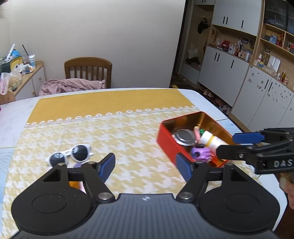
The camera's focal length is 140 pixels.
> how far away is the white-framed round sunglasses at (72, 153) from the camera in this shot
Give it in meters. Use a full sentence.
Seen from the camera, the white-framed round sunglasses at (72, 153) lies at a depth of 0.29 m.
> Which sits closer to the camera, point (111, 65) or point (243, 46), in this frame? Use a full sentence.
Between point (111, 65) and point (243, 46), the one closer to the camera is point (111, 65).
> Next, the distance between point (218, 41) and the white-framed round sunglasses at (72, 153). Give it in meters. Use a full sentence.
The real-world distance between point (218, 41) and the white-framed round sunglasses at (72, 153) is approximately 2.96 m.
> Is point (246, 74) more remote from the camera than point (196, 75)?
No
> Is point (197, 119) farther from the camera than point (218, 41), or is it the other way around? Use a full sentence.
Comparing point (218, 41) and point (197, 119), the more distant object is point (218, 41).
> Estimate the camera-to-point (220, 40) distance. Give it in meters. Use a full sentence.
From the lens, point (220, 40) is about 2.08 m away.
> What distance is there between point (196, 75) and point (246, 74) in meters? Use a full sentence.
Between point (196, 75) and point (246, 74), the distance is 1.21 m.
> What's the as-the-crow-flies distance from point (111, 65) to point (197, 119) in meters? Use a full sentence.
A string stretched from point (111, 65) to point (197, 119) would measure 0.79 m.
